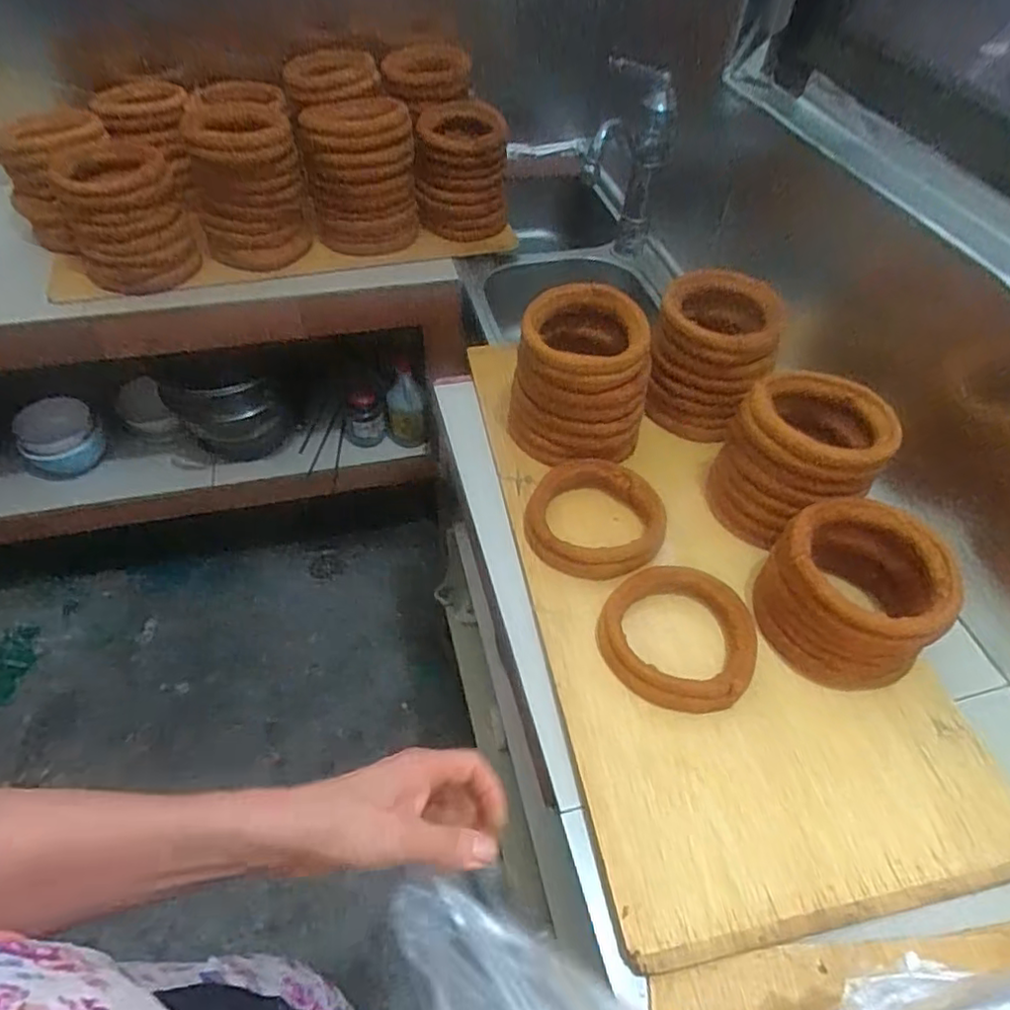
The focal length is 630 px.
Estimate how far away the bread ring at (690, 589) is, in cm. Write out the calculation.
Endpoints: (595, 636), (757, 636)
Real size ≈ 16.9 cm
Size in the image = 757 - 595 = 162 px
Distance = focal length * real size / size in the image = 630 * 16.9 / 162 = 65.7 cm
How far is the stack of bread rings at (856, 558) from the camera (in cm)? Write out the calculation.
Endpoints: (751, 595), (963, 595)
Real size ≈ 22.1 cm
Size in the image = 963 - 751 = 212 px
Distance = focal length * real size / size in the image = 630 * 22.1 / 212 = 65.7 cm
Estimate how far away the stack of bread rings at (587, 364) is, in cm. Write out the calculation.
Endpoints: (579, 283), (579, 459)
Real size ≈ 22.7 cm
Size in the image = 459 - 283 = 176 px
Distance = focal length * real size / size in the image = 630 * 22.7 / 176 = 81.3 cm
